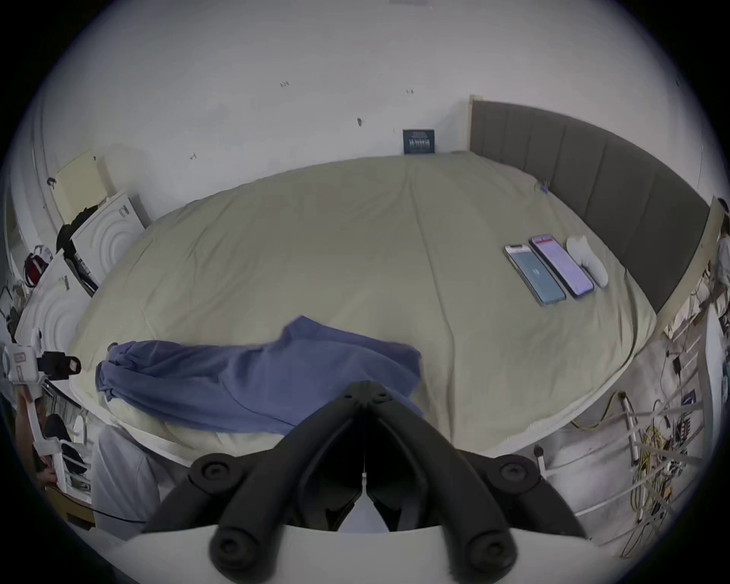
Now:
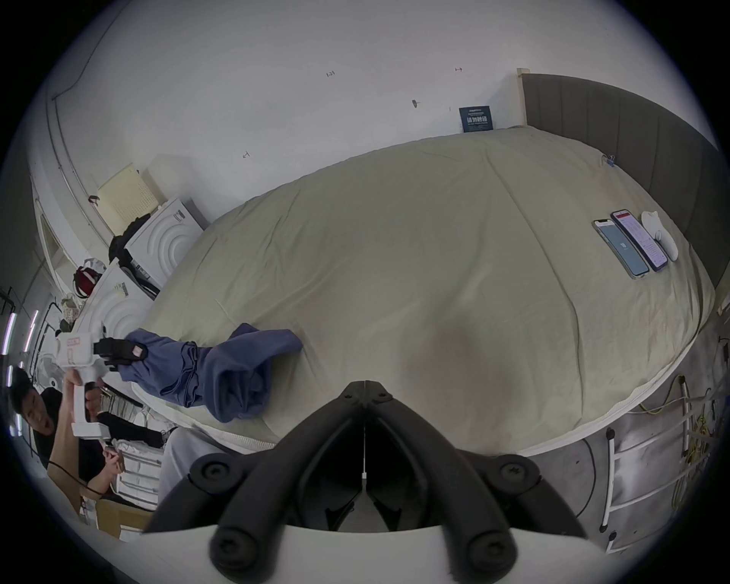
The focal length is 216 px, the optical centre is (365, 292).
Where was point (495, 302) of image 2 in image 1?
[364, 327]
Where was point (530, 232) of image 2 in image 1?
[424, 258]
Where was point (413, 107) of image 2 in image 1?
[357, 125]
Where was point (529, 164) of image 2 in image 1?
[452, 188]
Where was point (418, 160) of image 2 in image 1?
[344, 180]
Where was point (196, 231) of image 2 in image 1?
[137, 229]
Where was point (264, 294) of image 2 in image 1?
[176, 304]
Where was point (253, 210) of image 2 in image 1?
[189, 214]
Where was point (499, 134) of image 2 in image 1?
[436, 158]
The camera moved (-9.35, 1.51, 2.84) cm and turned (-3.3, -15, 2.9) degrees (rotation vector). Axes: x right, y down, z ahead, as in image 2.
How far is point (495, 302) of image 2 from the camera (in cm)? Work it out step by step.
Match in image 1: (364, 327)
Lens distortion: too large to triangulate
Depth ≈ 24.6 cm
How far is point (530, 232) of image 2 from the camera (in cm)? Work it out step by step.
Match in image 1: (424, 258)
Lens distortion: too large to triangulate
Depth ≈ 28.8 cm
